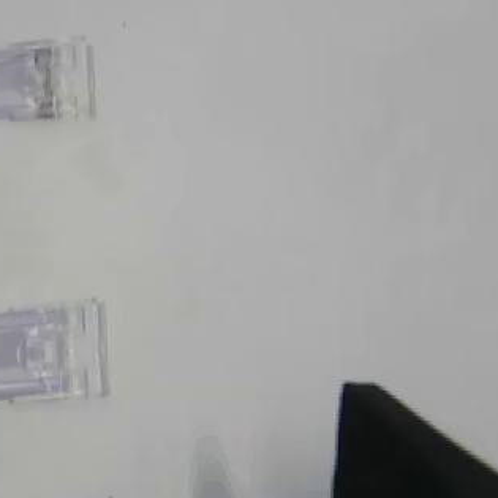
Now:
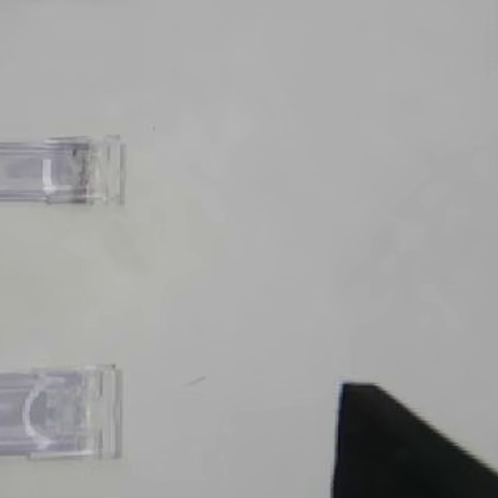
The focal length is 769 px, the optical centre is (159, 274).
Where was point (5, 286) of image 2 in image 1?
out of view
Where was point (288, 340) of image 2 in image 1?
[281, 258]
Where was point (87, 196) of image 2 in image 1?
[55, 110]
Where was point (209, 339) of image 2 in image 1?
[196, 262]
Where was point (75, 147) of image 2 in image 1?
[36, 53]
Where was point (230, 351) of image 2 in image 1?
[219, 274]
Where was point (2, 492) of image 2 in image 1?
out of view
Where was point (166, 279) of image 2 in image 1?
[147, 198]
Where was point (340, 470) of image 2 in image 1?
on the gripper
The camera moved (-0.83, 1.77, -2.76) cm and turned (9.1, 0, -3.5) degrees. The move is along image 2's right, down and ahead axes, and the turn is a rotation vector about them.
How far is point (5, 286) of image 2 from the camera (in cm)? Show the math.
Same point in image 1: out of view, so can't triangulate
Depth ≈ 35.3 cm
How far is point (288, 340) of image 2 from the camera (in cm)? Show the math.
Same point in image 1: (281, 258)
Lens distortion: small
With the camera's turn undone = (281, 258) rotated by (-9.1, 0, 3.5) degrees = (279, 388)
Shift in y = 388 − 340 = 48 px
Pixels from centre = 388 − 274 = 114 px
Depth = (focal length × move down − pixels from centre × move ahead) / shift = (769 × 1.77 − 114 × (-2.76)) / 48 = (1361.13 − (-314.64)) / 48 = 1675.77 / 48 = 34.9 cm
